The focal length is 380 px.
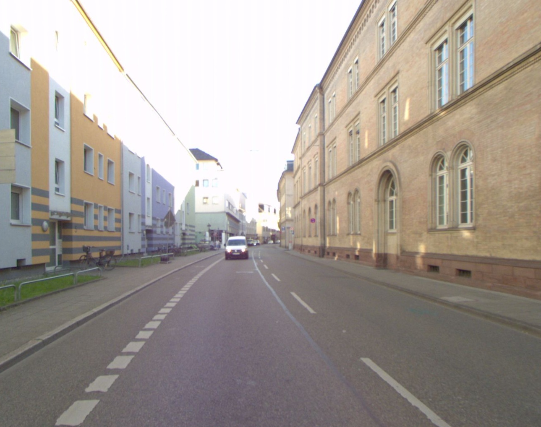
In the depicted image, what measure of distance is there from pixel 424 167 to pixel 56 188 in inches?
578

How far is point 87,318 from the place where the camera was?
7331 mm

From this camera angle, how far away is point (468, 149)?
13.1 meters

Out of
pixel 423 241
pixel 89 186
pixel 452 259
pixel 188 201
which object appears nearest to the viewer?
pixel 452 259

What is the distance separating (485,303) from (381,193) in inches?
419

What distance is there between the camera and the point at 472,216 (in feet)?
42.5

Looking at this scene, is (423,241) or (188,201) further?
(188,201)

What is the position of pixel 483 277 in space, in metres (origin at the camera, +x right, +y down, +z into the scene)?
(5.93, 1.88, 11.77)

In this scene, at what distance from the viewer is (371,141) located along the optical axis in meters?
21.5

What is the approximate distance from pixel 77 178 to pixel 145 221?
1152 centimetres

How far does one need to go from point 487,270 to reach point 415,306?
2712 mm

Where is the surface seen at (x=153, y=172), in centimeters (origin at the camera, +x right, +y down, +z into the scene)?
(-981, -333, 3063)

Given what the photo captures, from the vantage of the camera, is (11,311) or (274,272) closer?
(11,311)

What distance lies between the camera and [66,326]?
6.48m

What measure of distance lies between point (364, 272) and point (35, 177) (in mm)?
14696

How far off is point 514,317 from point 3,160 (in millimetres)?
10590

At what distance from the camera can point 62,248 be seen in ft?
51.3

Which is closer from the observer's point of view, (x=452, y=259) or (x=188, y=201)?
(x=452, y=259)

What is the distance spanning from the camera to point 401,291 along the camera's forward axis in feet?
40.9

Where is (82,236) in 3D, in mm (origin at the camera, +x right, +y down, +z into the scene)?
(-8897, 1097, 16796)

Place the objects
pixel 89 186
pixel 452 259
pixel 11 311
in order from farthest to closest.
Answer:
pixel 89 186
pixel 452 259
pixel 11 311

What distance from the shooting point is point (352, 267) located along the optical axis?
21.2 metres

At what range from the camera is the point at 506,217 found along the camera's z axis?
11.0 metres
